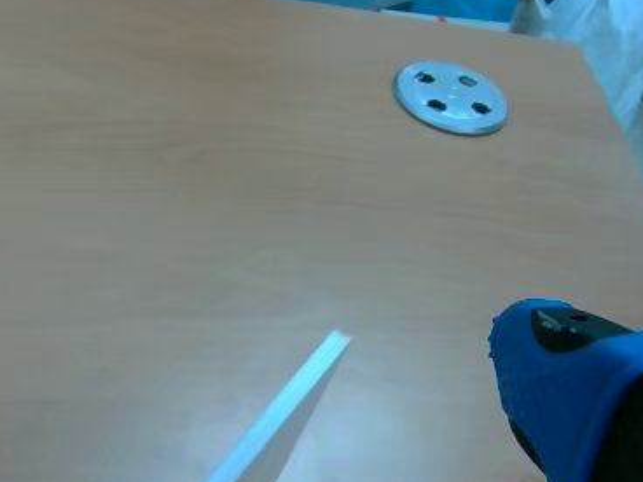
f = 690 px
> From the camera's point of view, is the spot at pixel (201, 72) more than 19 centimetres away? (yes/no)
yes
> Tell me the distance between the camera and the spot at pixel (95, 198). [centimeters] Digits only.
34.7
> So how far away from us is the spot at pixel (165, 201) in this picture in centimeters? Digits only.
35.6
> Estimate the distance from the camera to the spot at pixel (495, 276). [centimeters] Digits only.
37.1
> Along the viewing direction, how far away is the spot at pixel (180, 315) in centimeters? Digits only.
30.9
